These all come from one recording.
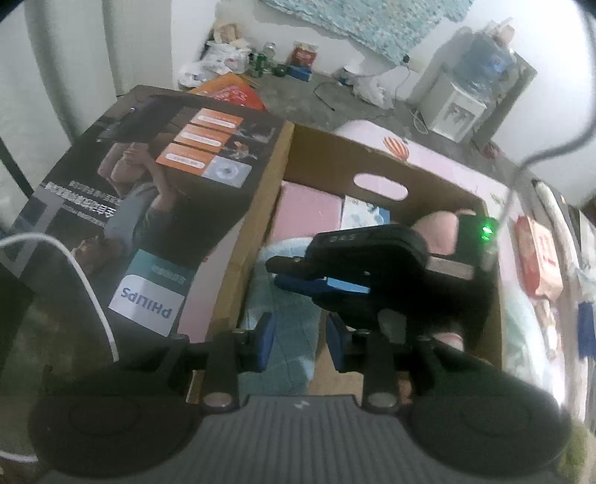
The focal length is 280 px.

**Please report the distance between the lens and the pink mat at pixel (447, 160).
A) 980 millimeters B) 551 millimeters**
B

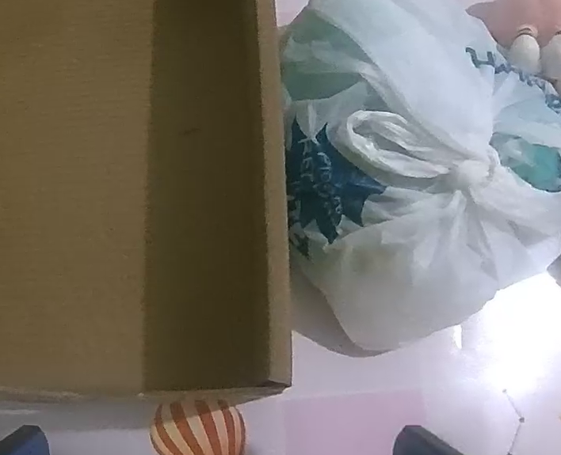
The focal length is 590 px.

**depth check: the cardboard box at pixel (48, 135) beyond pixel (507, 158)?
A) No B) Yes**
B

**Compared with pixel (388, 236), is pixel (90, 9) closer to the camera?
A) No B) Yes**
A

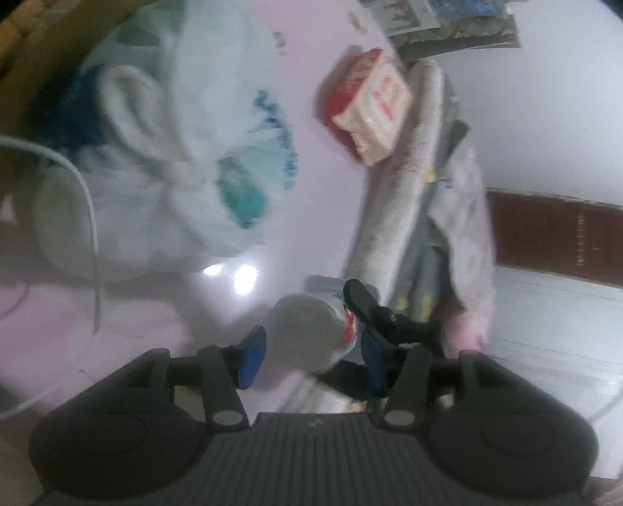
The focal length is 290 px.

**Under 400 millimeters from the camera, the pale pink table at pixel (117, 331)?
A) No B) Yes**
B

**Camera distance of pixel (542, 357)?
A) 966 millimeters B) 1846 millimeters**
B

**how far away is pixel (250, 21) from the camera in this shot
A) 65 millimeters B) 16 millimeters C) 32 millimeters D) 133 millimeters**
D

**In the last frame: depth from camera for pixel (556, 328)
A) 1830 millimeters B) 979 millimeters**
A

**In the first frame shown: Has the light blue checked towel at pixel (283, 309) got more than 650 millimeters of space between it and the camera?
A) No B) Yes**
A

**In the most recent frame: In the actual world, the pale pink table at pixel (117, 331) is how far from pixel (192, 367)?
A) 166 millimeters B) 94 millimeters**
A

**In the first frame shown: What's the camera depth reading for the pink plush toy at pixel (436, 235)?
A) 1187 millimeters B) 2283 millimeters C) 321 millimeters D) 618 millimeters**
C

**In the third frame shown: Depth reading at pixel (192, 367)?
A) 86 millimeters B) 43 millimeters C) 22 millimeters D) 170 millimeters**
A

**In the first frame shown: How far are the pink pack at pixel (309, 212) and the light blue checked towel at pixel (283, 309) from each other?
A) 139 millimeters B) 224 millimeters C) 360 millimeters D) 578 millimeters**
A

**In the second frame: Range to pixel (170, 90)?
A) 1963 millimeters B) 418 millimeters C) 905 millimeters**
B

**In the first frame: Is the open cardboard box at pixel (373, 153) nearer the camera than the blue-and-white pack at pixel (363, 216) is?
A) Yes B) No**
A

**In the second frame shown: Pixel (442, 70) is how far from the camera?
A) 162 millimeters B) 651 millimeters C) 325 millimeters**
C

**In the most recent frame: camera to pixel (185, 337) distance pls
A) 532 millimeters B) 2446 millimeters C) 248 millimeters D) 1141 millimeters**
C

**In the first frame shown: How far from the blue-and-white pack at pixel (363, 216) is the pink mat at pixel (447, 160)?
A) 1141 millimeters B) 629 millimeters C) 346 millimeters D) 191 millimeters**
C

